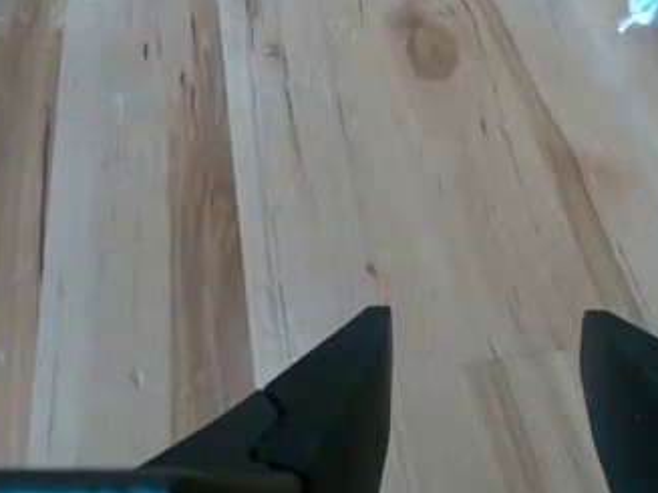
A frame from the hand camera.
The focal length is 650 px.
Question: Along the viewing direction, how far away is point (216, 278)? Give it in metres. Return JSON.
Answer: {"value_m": 0.161}

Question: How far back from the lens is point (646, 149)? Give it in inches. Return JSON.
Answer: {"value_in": 7.6}

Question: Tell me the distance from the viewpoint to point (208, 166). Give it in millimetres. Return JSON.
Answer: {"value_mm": 178}

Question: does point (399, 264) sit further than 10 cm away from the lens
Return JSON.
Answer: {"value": true}

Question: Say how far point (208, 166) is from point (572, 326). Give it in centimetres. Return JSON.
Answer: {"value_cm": 10.3}

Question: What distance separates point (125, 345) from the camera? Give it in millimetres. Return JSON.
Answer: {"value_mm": 150}

